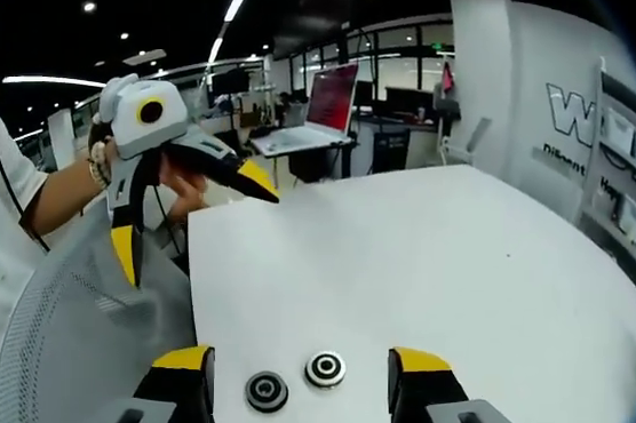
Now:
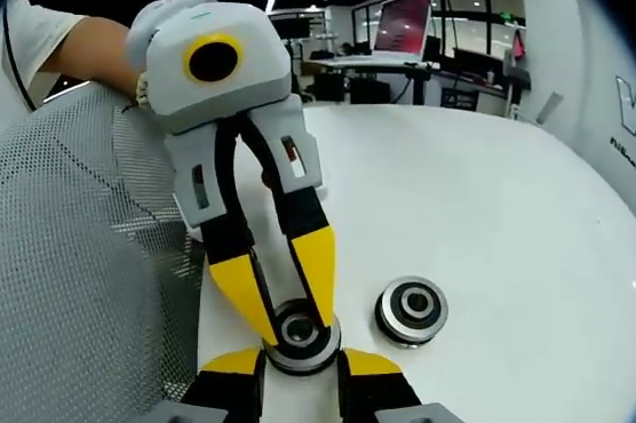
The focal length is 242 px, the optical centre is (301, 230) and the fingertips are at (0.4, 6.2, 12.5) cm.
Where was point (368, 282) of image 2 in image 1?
[297, 355]
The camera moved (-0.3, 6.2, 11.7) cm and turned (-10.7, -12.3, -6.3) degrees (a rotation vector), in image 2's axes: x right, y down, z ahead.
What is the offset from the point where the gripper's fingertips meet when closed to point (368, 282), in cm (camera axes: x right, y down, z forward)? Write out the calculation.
Same point in image 1: (297, 355)
Lens distortion: too large to triangulate
Depth by eye ≈ 15.8 cm
Right of the camera ≈ 4.6 cm
Down from the camera ≈ 3.6 cm
Offset = (right, down, depth) - fingertips = (4.6, 3.6, 15.8) - (0.4, 6.2, 12.5) = (4.2, -2.6, 3.3) cm
Is that point where the fingertips would close? no
